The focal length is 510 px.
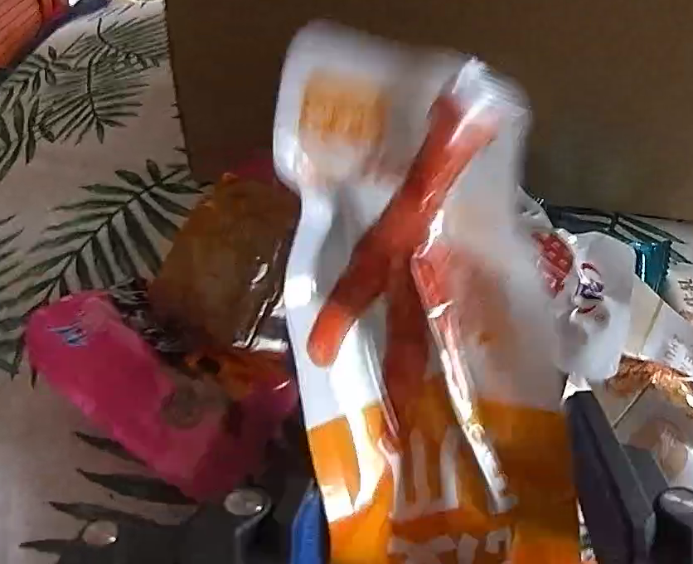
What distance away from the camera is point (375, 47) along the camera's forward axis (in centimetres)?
14.8

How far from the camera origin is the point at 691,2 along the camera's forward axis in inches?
4.53

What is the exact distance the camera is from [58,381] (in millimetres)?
118

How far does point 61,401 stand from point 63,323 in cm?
3.2

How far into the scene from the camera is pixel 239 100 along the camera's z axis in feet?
0.556

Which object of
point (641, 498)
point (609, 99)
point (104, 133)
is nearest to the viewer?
point (641, 498)

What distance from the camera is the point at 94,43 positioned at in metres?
0.303

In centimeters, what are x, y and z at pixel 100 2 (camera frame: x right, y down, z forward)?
(-59.2, -59.9, 92.7)

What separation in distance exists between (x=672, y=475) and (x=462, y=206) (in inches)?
3.75

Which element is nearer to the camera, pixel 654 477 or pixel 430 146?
pixel 654 477

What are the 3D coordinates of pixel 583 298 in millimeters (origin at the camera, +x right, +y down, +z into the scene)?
(70, 5, 141)

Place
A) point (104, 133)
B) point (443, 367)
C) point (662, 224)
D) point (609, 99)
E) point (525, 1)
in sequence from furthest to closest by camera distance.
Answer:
point (104, 133) → point (662, 224) → point (609, 99) → point (525, 1) → point (443, 367)

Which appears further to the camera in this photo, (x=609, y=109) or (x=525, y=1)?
(x=609, y=109)

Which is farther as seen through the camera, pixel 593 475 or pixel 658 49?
pixel 658 49

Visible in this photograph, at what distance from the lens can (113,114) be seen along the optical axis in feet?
0.786

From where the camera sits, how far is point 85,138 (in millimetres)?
227

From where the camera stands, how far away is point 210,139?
0.605 ft

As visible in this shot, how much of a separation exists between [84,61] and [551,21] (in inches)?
11.47

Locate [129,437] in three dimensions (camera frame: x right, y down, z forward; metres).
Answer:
(-0.054, 0.037, 0.112)

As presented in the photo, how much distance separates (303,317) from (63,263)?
0.426 ft

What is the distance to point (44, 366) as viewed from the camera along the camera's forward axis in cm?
12.0

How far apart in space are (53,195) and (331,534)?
0.631 ft

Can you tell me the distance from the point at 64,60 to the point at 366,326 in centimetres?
31.7
